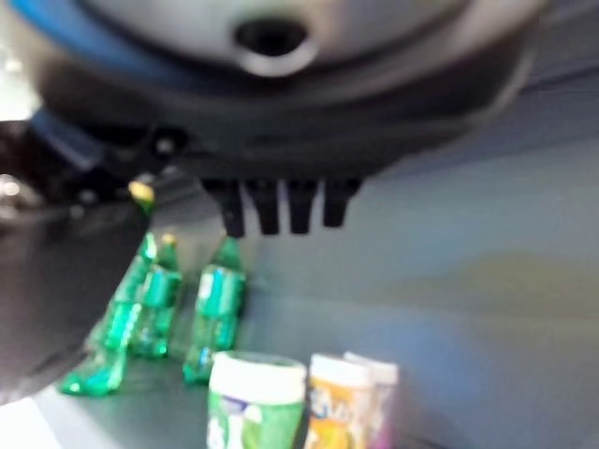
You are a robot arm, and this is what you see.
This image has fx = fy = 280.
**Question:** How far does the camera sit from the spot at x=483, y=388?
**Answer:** around 23.3 centimeters

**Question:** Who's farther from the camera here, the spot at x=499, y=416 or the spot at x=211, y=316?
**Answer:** the spot at x=211, y=316

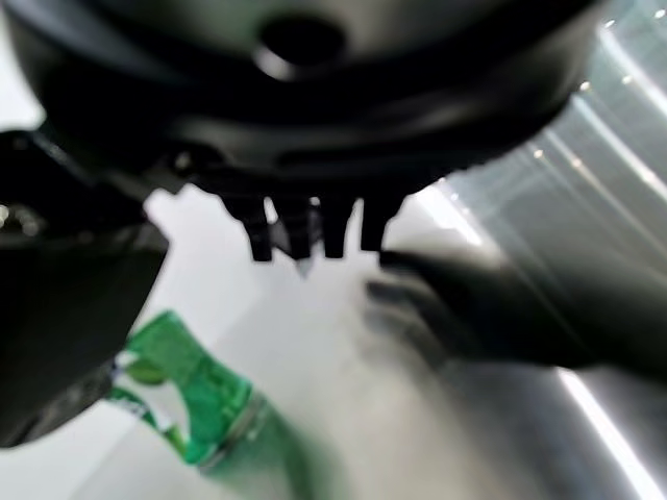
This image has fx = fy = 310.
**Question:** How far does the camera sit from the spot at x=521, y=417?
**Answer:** around 7.7 centimeters

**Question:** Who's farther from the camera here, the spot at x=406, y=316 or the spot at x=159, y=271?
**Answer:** the spot at x=406, y=316

